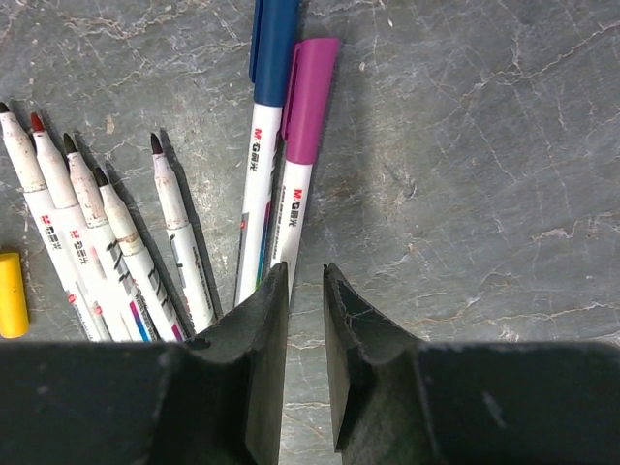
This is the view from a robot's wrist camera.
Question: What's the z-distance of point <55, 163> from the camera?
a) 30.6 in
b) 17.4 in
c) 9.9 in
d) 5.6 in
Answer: d

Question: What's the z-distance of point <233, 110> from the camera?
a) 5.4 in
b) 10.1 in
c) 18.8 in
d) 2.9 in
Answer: a

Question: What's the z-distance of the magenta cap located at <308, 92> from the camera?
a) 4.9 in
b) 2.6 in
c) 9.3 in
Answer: a

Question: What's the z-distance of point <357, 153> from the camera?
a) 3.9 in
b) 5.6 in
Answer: b

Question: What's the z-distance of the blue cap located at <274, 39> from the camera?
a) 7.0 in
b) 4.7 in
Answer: b

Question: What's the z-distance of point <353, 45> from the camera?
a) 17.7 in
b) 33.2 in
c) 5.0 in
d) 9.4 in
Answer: c

